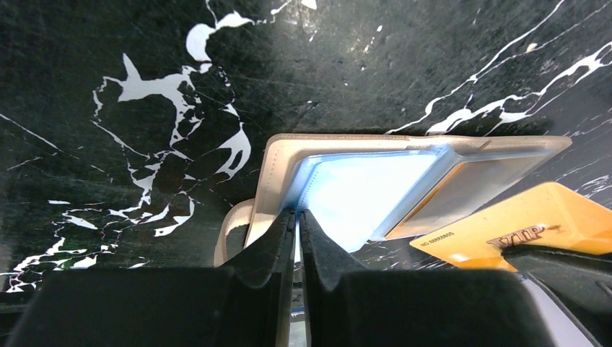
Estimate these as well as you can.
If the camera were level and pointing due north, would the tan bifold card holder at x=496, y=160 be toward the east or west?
East
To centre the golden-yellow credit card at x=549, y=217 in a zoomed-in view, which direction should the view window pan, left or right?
Right
